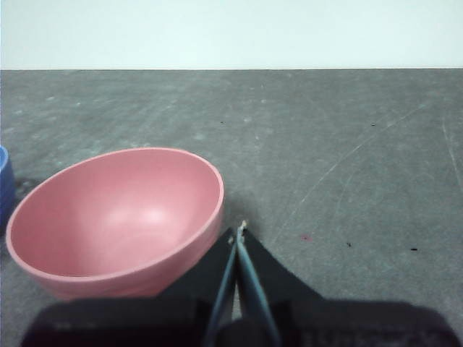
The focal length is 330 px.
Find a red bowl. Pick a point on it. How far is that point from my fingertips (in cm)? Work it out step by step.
Where the fingertips would meet: pixel (237, 235), depth ≈ 13.4 cm
Red bowl: pixel (116, 225), depth ≈ 30.1 cm
Ahead = object depth − fingertip depth = 30.1 − 13.4 = 16.7 cm
Right of the fingertips ≈ -11.1 cm
Down from the fingertips ≈ 2.3 cm
Distance = √(ahead² + right² + down²) = √(16.7² + (-11.1)² + 2.3²) = 20.2 cm
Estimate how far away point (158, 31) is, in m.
0.743
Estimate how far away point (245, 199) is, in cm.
34.6
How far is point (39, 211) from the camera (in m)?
0.253
